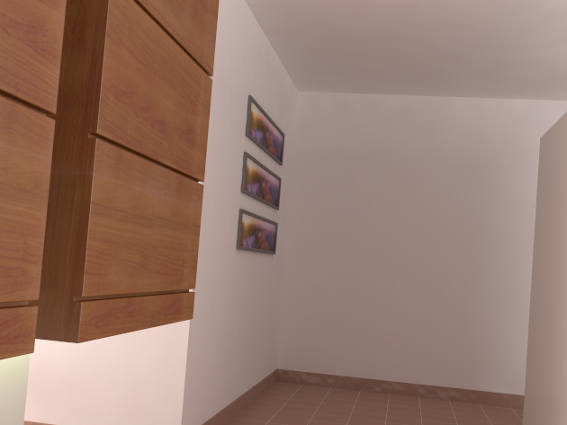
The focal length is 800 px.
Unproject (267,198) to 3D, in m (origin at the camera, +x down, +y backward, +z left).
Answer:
(-0.10, -5.76, 0.11)

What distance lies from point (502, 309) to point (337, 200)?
1.60 meters

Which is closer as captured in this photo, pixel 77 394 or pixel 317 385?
pixel 77 394

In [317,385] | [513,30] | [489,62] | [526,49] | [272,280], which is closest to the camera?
[513,30]

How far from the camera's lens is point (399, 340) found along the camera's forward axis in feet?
21.9

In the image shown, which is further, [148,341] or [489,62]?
[489,62]

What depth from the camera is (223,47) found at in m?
4.19

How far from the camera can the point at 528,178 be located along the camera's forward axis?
260 inches

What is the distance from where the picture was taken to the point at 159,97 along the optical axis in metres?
2.03

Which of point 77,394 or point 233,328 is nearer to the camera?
point 77,394

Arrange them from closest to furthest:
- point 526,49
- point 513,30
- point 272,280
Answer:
point 513,30 < point 526,49 < point 272,280

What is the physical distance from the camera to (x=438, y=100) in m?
6.77

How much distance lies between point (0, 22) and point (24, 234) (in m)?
0.36

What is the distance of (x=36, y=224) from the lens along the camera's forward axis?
1390mm

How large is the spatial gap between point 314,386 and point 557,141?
2892mm

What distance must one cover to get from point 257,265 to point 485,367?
224 centimetres

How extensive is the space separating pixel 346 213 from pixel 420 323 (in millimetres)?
1100

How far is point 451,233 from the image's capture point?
6672 millimetres

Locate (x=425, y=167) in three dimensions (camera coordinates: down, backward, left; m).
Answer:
(-0.37, -6.74, -1.18)

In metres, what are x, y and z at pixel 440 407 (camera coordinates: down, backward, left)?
(1.49, -6.14, -1.19)

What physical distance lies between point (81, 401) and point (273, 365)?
9.24ft

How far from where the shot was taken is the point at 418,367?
6.63 m

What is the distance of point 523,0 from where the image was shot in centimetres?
434
